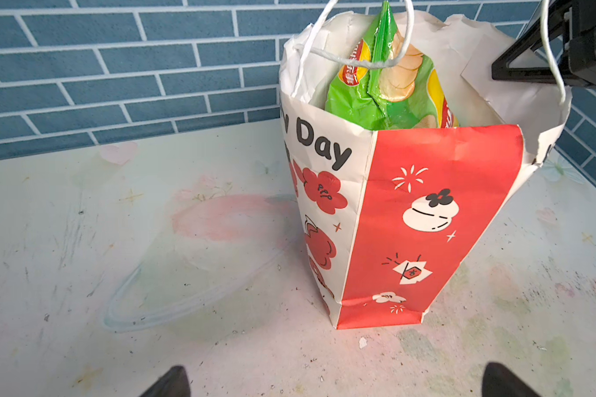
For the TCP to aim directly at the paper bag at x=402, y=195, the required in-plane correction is 45 mm right and 10 mm up.
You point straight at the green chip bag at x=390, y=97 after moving 55 mm right and 49 mm up.
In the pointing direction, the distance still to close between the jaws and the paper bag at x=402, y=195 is 106 mm.
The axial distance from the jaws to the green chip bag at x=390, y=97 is 217 mm.
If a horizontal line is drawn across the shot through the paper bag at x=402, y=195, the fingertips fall below it.
